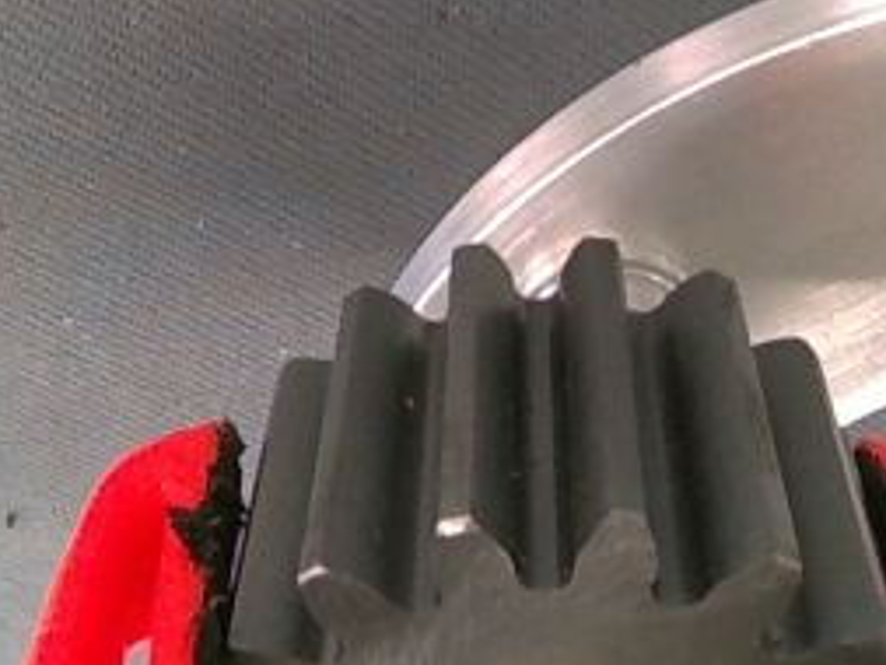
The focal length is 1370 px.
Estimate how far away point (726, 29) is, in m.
0.112
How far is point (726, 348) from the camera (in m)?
0.086
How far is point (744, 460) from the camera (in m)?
0.077
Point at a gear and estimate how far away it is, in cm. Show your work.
Location: (569, 635)
Endpoints: (235, 601), (879, 583)
Apparent size = √((879 − 235)² + (601 − 583)²) = 644 px
True size ≈ 3.6 cm
Distance = focal length × true size / apparent size = 1370 × 3.6 / 644 = 7.7 cm
